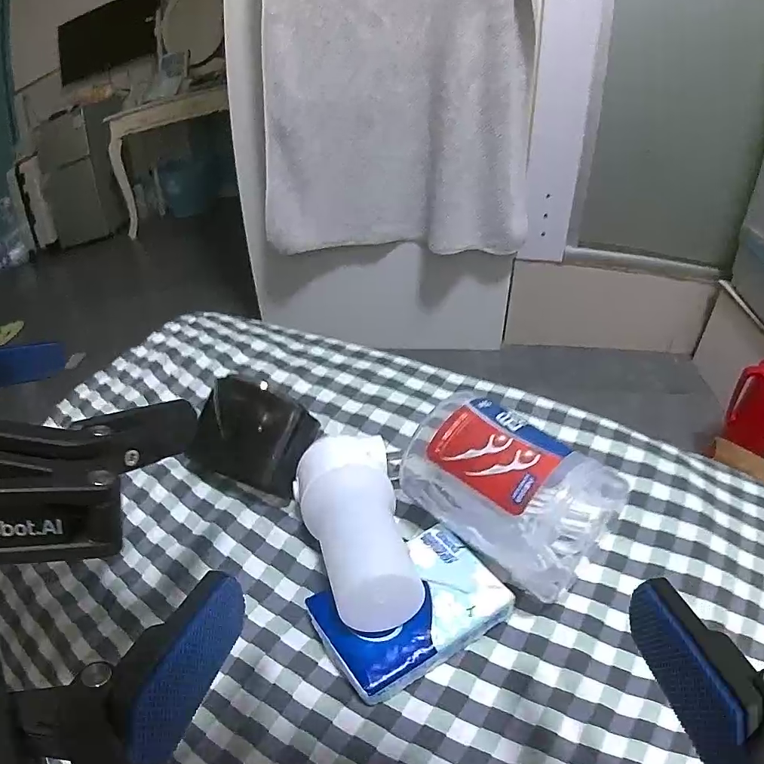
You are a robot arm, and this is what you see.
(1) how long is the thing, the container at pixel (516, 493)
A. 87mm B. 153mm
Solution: A
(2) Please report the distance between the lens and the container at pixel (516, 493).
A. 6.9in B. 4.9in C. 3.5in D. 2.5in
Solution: A
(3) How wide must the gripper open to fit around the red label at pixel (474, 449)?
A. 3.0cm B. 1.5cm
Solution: A
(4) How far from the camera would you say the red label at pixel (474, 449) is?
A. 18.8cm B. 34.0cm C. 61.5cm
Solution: A
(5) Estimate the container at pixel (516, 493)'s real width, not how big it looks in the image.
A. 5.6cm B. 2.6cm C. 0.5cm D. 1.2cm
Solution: A
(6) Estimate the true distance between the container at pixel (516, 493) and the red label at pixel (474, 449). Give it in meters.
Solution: 0.026m.
